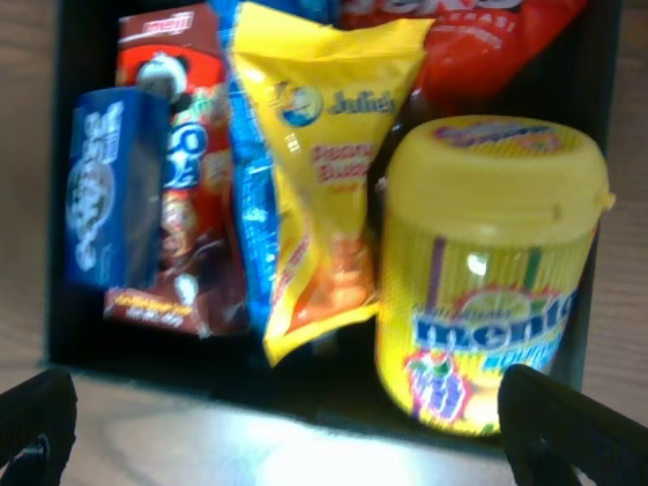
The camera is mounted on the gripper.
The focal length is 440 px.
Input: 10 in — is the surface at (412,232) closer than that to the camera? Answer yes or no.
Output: yes
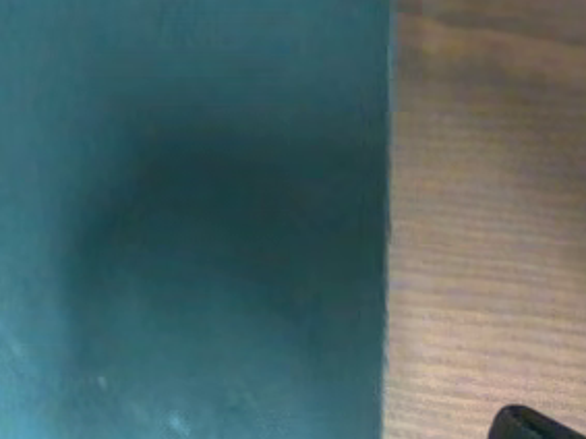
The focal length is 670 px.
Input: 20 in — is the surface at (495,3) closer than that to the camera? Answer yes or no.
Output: yes
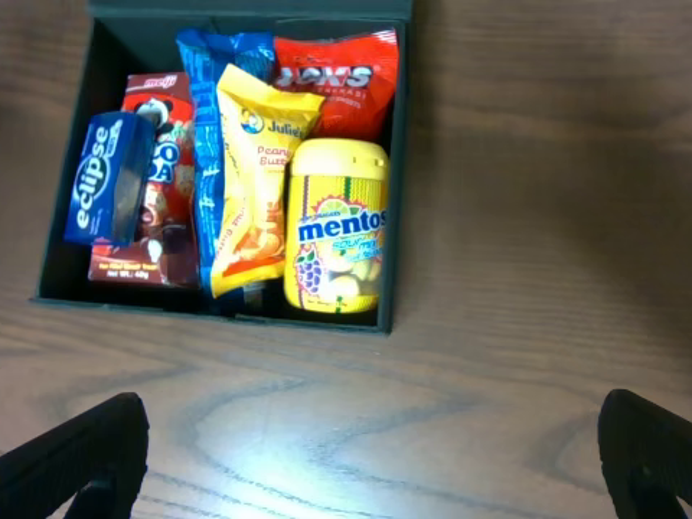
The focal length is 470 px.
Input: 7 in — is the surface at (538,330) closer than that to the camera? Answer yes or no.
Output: no
